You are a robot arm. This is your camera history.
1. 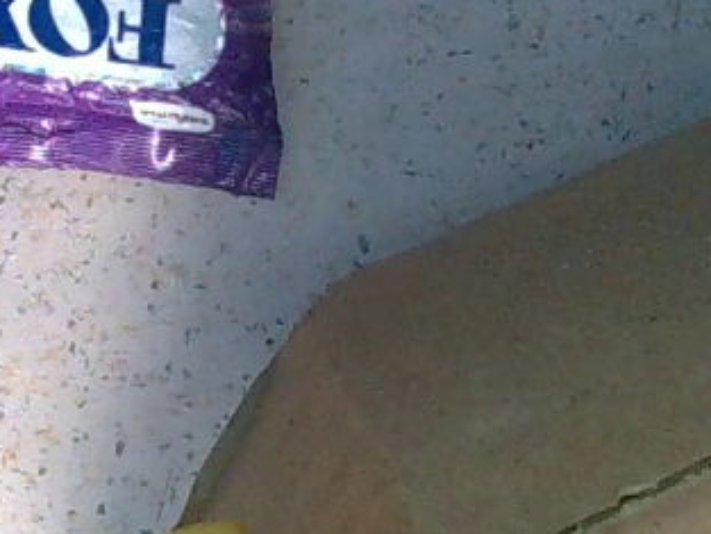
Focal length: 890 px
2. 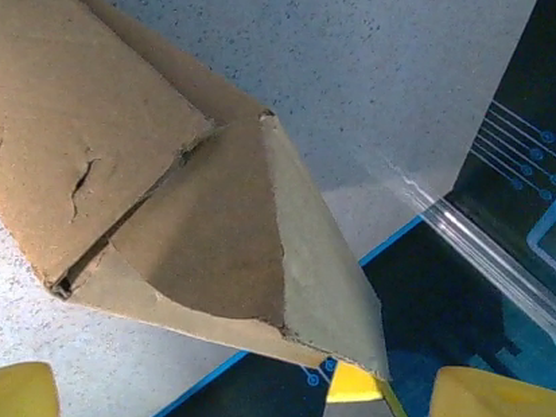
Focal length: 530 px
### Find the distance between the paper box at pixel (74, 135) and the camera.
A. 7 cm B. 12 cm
B

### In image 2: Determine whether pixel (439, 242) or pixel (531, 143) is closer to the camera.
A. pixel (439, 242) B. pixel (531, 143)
B

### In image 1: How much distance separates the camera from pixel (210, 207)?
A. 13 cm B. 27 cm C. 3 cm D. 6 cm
B

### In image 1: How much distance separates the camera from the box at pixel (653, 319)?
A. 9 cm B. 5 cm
A

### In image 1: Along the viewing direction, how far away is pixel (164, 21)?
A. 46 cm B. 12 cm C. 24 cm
C

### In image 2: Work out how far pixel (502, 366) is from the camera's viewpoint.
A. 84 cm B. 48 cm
A

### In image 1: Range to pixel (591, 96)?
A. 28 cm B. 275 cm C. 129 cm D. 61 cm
A

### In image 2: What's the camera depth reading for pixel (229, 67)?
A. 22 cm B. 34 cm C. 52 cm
B

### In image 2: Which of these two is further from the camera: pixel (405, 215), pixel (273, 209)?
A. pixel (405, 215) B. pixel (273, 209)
A

